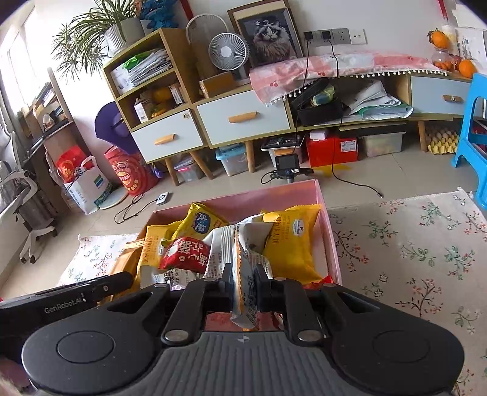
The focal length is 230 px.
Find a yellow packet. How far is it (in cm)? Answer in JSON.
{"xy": [288, 250], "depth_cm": 20.3}
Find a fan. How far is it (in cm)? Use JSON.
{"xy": [227, 50], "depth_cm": 78.4}
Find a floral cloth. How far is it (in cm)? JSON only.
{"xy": [415, 255], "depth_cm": 19.2}
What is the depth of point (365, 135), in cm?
81.3
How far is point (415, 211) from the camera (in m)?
0.233
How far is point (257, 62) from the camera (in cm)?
91.4
